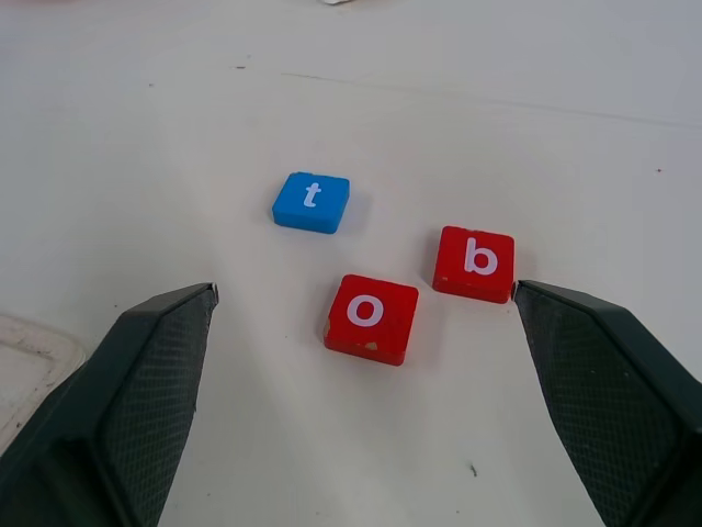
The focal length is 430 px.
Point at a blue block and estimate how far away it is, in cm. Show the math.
Position in the image: (310, 203)
Edges: (279, 196), (345, 207)
Apparent span = √((345 - 279)² + (207 - 196)²) = 67 px
True span ≈ 3.1 cm
Distance = focal length · true span / apparent span = 430 · 3.1 / 67 = 19.9 cm
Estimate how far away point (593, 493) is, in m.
0.07
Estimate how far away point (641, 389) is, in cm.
6.2
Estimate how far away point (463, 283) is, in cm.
17.2
